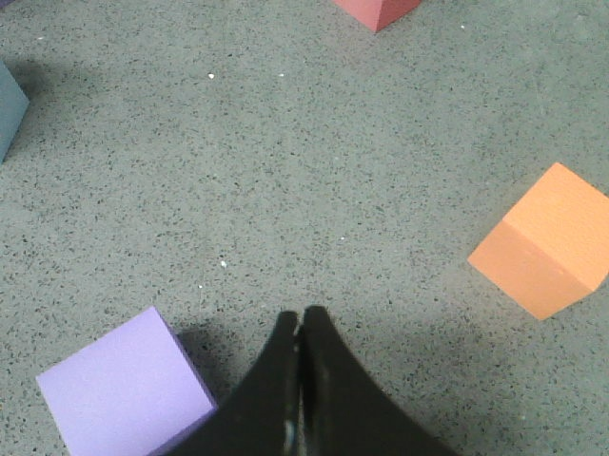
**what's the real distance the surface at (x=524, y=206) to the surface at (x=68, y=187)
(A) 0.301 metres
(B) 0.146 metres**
(A) 0.301 metres

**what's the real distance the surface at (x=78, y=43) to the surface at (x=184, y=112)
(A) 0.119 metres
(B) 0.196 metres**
(A) 0.119 metres

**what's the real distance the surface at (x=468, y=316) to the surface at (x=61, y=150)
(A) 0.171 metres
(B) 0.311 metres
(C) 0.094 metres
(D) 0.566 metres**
(B) 0.311 metres

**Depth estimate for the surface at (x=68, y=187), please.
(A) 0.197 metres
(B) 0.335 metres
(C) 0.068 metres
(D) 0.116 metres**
(B) 0.335 metres

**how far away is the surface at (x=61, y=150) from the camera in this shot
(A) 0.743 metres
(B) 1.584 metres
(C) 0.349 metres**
(C) 0.349 metres

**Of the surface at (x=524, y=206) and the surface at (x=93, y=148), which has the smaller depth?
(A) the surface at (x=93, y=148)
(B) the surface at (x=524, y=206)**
(B) the surface at (x=524, y=206)

